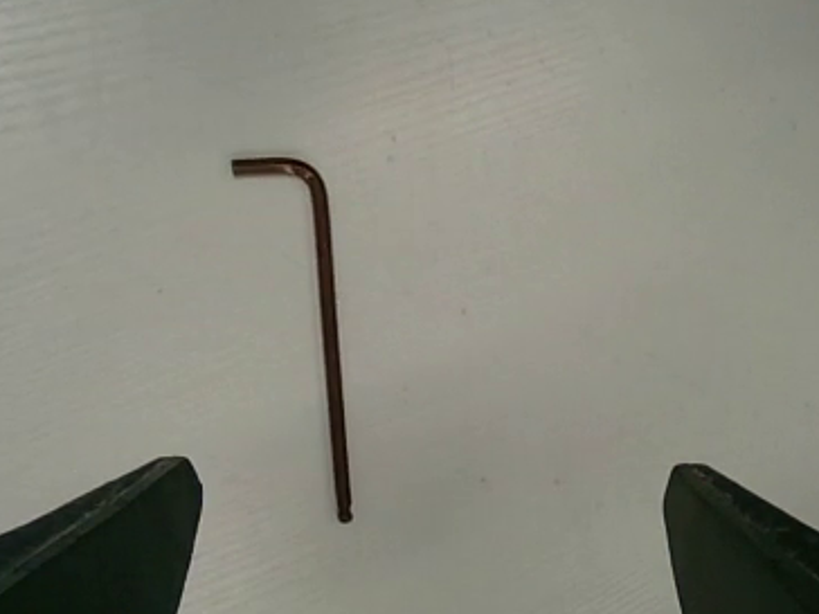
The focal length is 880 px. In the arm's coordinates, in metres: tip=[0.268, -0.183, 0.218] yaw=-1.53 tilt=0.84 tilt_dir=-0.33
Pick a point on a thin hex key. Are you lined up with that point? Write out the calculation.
Thin hex key: at (244, 167)
Spot straight below the gripper: (254, 364)
Error right in the image ≈ -0.003 m
Error up in the image ≈ 0.073 m
Image right, in the arm's axes = (cos(yaw), sin(yaw)) = (cos(-1.53), sin(-1.53)) = (0.041, -0.999)
Image up, in the arm's axes = (-sin(yaw), cos(yaw)) = (0.999, 0.041)
Move = error right * image right + error up * image up = -0.003 * (0.041, -0.999) + 0.073 * (0.999, 0.041) = (0.073, 0.006) m
New position = tip + move = (0.268, -0.183) + (0.073, 0.006) = (0.341, -0.177) m
Distance to move = sqrt(0.073^2 + 0.006^2) = 0.073 m
Lined up (within 0.02 m)? 0.073 >= 0.02, so no
